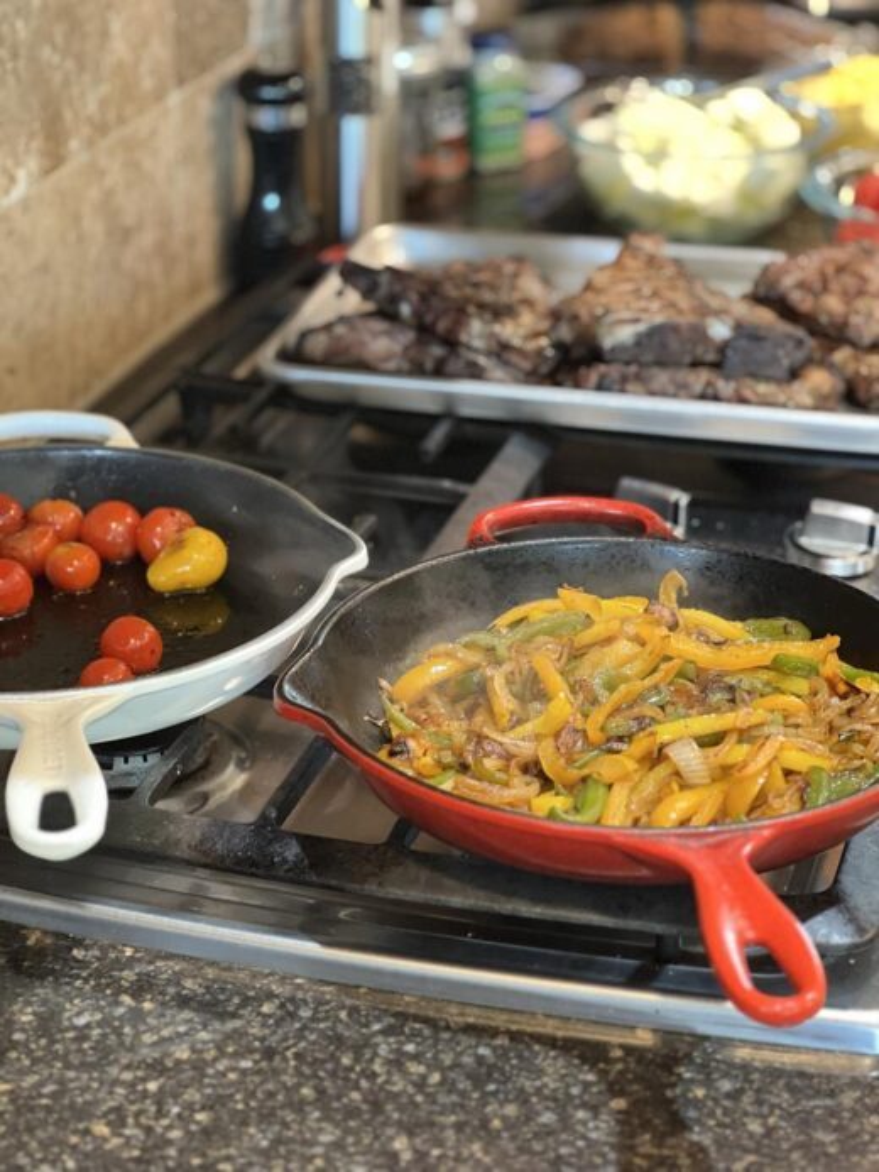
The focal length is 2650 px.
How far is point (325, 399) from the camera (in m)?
1.986
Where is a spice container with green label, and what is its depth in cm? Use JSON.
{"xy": [497, 104], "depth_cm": 259.1}
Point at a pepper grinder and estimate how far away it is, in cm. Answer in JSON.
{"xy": [272, 175], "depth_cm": 227.2}
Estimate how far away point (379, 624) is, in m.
1.569
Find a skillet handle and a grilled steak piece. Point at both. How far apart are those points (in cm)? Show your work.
Skillet handle: at (567, 514), depth ≈ 165.7 cm
Grilled steak piece: at (712, 386), depth ≈ 193.5 cm
Gap across the image ≈ 15.7 cm
Depth gap = 193.5 − 165.7 = 27.8 cm
Distance = √(gap across the image² + depth gap²) = √(15.7² + 27.8²) = 31.9 cm
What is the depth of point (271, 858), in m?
1.487
